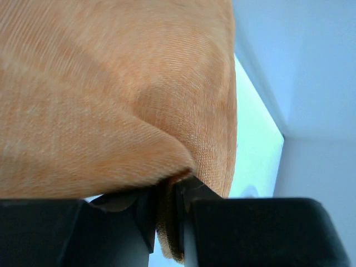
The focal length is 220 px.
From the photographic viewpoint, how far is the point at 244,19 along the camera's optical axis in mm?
375

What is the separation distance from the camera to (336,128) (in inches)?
25.68

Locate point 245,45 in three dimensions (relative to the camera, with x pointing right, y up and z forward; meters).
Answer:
(0.130, 0.180, 0.430)

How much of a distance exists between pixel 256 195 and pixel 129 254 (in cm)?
56.8

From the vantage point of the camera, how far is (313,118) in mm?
647

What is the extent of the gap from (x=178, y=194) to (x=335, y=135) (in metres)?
0.774

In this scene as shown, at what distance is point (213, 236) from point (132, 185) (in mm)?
65

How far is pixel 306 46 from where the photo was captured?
1.286ft

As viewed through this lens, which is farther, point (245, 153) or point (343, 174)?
point (343, 174)

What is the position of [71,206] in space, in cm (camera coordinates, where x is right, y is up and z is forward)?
(-1.6, -1.1, 3.3)

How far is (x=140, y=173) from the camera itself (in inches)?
3.68

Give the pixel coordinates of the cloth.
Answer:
[112,89]

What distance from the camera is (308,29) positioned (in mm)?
355

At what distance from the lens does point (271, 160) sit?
25.93 inches

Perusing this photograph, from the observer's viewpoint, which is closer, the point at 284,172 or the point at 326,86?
the point at 326,86

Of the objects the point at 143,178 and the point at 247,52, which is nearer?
the point at 143,178

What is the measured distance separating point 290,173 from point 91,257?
2.639ft

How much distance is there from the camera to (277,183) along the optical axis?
2.433 ft
